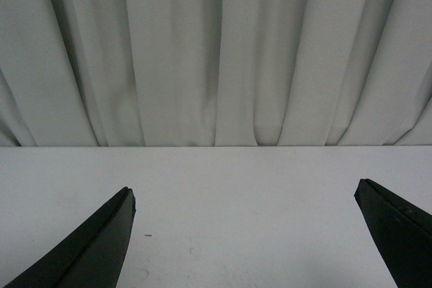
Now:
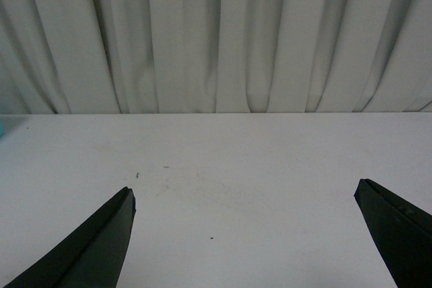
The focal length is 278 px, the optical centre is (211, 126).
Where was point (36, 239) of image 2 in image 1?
[37, 240]
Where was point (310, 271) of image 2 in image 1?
[310, 272]
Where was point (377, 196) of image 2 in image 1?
on the gripper
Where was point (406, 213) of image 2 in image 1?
on the gripper
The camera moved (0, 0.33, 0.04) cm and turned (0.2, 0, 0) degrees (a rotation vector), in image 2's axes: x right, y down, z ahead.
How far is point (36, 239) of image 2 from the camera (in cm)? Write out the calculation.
In image 1: (37, 240)
Lens distortion: small
With the camera's turn undone = (37, 240) rotated by (-0.2, 0, 0) degrees = (37, 241)
Shift in y = 241 − 239 = 2 px, too small to triangulate
Depth by eye ≈ 38.5 cm
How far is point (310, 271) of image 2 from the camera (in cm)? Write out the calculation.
In image 1: (310, 272)
Lens distortion: small
With the camera's turn undone = (310, 272) rotated by (-0.2, 0, 0) degrees = (310, 273)
Shift in y = 273 − 271 = 2 px, too small to triangulate
Depth by eye ≈ 34.3 cm
